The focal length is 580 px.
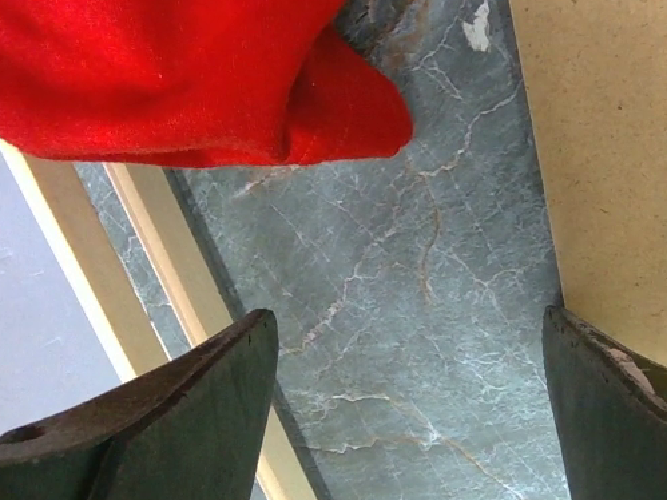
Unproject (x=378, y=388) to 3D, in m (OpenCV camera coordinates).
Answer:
(0.016, 0.046, 0.194)

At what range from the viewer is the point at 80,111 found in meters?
0.127

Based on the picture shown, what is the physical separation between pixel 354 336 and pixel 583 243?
84mm

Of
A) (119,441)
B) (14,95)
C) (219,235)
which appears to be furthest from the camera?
(219,235)

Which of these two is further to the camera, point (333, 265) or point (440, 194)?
point (333, 265)

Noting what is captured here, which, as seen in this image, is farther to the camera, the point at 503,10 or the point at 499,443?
the point at 499,443

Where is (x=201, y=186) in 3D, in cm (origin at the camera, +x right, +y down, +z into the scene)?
(-4.5, -2.2, 20.8)

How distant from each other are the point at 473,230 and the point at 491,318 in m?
0.026

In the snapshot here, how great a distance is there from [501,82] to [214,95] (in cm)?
6.4

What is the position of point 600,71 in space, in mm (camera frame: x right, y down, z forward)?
(57, -38, 115)

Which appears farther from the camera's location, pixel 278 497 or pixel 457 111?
pixel 278 497

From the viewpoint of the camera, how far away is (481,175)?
14.1 centimetres

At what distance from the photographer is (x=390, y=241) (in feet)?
0.547

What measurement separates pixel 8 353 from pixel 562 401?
24.5cm

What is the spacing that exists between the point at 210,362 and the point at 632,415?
7.2 centimetres

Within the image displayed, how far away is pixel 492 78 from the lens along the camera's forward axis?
13.0 cm

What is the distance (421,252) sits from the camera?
162mm

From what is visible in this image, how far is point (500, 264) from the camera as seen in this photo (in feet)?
0.484

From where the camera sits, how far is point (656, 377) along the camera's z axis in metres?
0.089

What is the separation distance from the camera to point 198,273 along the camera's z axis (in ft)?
0.702

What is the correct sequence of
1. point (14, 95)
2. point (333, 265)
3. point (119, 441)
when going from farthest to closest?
point (333, 265), point (14, 95), point (119, 441)

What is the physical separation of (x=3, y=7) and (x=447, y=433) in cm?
16.3

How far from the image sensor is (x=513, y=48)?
125mm
